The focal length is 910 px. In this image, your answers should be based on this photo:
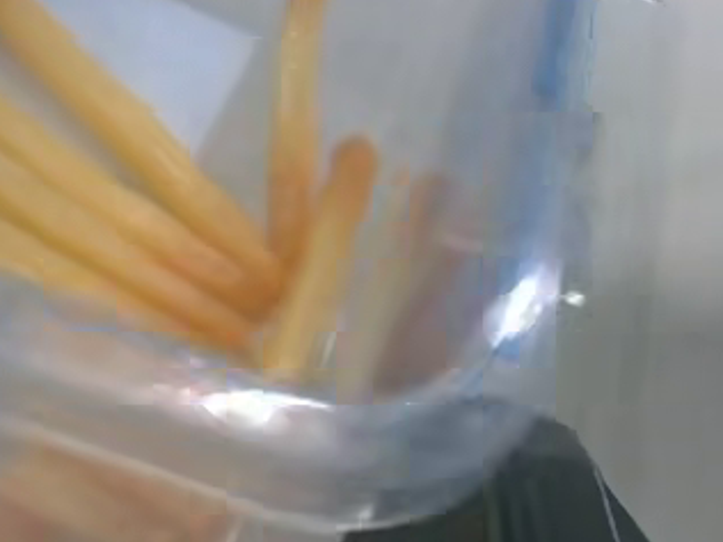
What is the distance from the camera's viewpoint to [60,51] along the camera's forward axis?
0.561ft

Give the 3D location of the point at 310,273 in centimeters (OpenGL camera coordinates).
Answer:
(-0.8, -0.1, -15.3)

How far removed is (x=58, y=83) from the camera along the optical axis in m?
0.168

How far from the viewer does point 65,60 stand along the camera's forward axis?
17.0 centimetres

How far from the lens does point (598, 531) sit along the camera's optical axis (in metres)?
0.067

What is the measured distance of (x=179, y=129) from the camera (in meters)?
0.176

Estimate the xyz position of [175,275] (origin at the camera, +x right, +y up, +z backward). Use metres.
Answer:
(-0.030, -0.001, -0.151)

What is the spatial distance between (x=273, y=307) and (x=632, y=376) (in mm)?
78

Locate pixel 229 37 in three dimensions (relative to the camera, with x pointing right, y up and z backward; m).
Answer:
(-0.027, 0.047, -0.193)

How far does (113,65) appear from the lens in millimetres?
180

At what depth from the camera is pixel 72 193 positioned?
151mm

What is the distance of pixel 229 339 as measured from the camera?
145 mm

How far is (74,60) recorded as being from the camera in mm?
171
